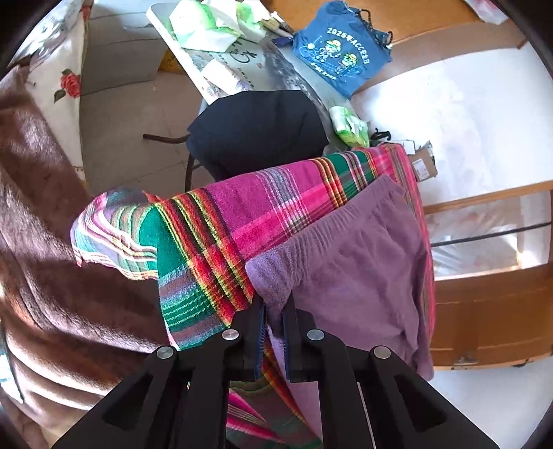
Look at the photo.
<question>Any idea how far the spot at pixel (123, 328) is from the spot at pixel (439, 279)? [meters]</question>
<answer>2.263 meters</answer>
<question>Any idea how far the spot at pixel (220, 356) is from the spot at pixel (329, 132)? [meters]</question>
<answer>0.514 meters</answer>
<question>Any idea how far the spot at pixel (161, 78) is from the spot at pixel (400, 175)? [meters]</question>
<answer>1.078 meters</answer>
